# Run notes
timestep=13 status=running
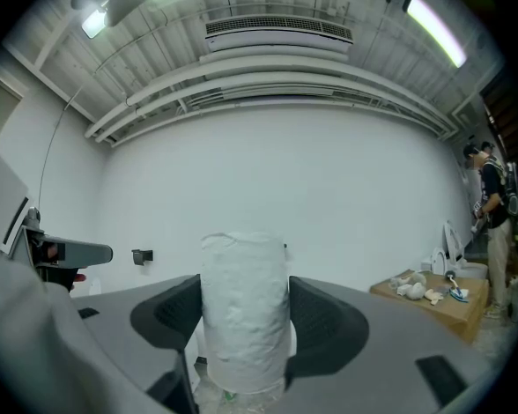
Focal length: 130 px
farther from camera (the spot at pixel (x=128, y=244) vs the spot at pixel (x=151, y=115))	the spot at pixel (x=151, y=115)
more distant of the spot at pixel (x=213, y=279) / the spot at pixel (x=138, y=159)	the spot at pixel (x=138, y=159)
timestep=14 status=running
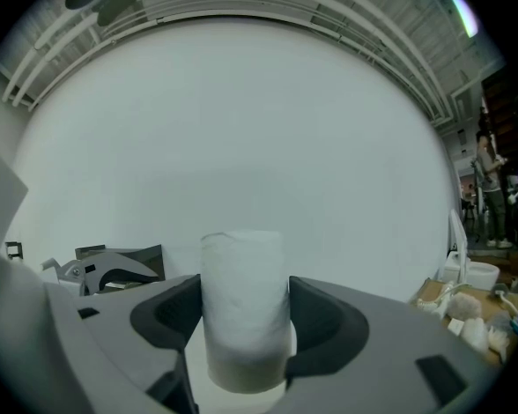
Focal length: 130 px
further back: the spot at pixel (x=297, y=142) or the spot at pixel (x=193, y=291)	the spot at pixel (x=297, y=142)
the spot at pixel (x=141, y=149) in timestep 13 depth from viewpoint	120.2 cm
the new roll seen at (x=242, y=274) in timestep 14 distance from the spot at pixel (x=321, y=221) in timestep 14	27.0 cm
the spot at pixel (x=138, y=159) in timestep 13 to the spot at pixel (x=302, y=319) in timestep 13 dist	192.4 cm
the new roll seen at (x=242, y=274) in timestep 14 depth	7.5 cm
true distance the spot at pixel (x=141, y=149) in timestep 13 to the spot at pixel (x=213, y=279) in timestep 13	194.1 cm
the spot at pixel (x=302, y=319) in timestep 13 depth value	6.5 cm
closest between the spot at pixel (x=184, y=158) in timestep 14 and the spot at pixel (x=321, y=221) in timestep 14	the spot at pixel (x=184, y=158) in timestep 14
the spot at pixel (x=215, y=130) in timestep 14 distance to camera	26.5 cm
